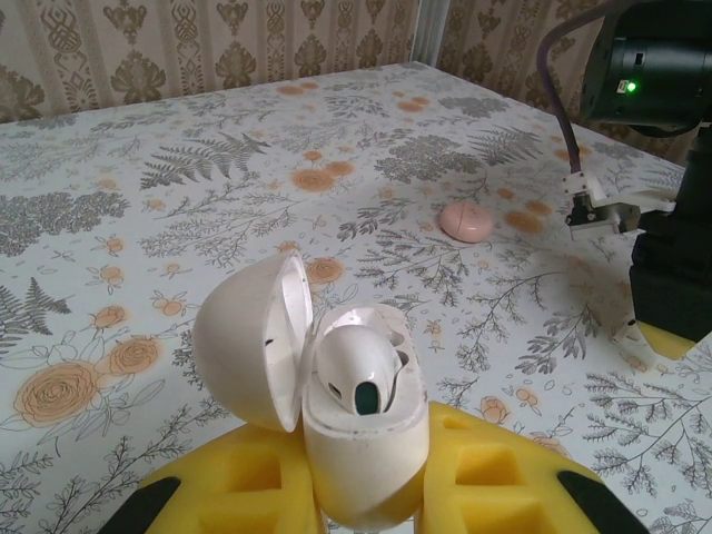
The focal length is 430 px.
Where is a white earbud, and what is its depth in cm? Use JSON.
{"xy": [357, 361], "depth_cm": 6.7}
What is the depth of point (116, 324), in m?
0.281
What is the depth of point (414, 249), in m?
0.382
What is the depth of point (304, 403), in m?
0.068
